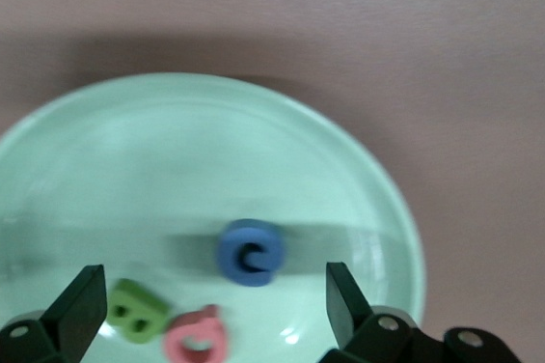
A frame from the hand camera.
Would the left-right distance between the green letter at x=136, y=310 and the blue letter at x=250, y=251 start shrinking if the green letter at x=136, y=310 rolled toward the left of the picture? no
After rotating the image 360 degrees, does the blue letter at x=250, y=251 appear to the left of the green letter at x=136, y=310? no
